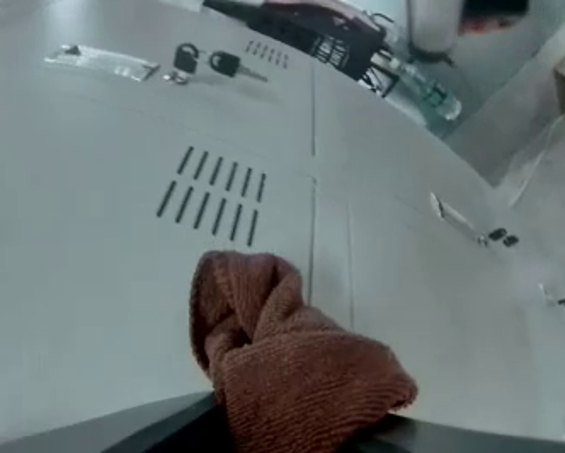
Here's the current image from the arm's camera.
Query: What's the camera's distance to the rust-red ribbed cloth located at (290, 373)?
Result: It's roughly 74 millimeters from the lens.
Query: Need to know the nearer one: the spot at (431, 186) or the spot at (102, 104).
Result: The nearer one is the spot at (102, 104).
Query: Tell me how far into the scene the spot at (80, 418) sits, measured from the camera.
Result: Somewhere near 64 millimeters.
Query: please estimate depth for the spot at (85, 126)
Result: 141 millimeters or so.
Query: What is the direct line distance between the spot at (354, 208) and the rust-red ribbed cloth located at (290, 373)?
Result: Approximately 165 millimeters.
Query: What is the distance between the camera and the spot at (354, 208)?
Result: It's about 215 millimeters away.
